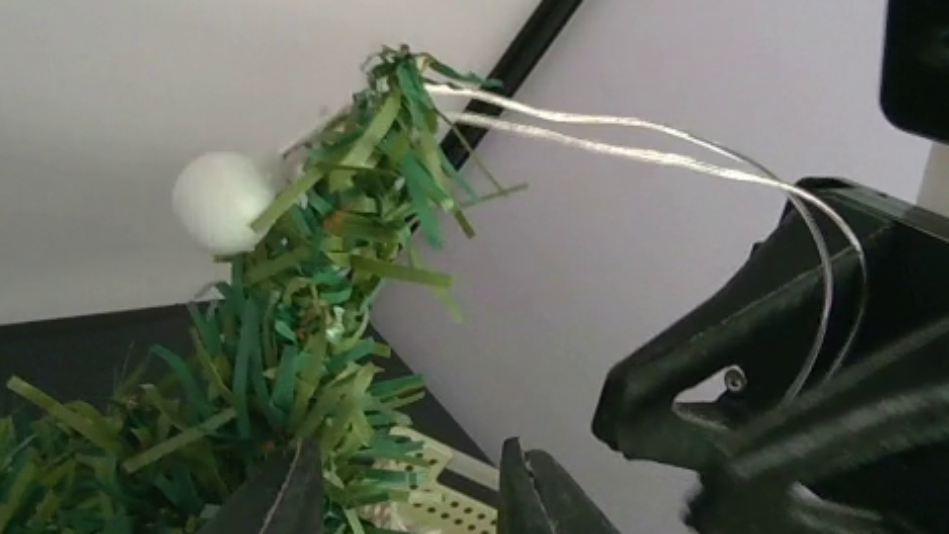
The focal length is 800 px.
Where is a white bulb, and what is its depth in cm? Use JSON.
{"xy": [223, 191], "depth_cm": 10.6}
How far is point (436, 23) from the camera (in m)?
0.768
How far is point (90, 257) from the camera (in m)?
0.664
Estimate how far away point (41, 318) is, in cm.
67.3
